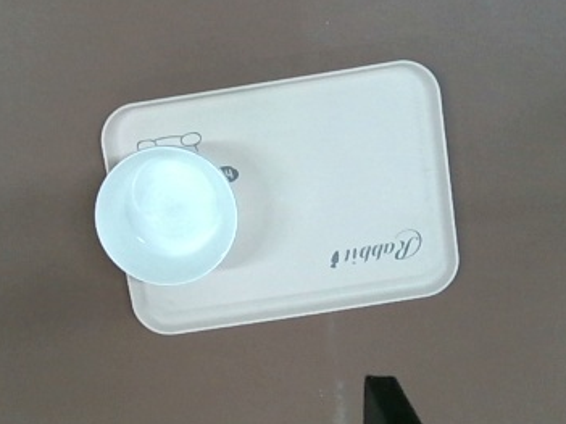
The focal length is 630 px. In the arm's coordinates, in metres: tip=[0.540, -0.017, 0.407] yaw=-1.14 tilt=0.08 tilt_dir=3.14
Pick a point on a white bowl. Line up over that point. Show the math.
White bowl: pixel (163, 210)
Spot straight below the gripper: (224, 150)
Gap right in the picture: about -0.055 m
Gap up in the picture: about -0.051 m
Picture right, in the arm's axes = (cos(yaw), sin(yaw)) = (cos(-1.14), sin(-1.14)) = (0.418, -0.909)
Picture up, in the arm's axes = (-sin(yaw), cos(yaw)) = (0.909, 0.418)
Move = gap right * picture right + gap up * picture up = -0.055 * (0.418, -0.909) + (-0.051) * (0.909, 0.418) = (-0.069, 0.029) m
New position = tip + move = (0.540, -0.017) + (-0.069, 0.029) = (0.471, 0.012) m
Distance to move = sqrt((-0.069)^2 + 0.029^2) = 0.075 m
Lined up to begin with (within 0.02 m)? 0.075 >= 0.02, so no
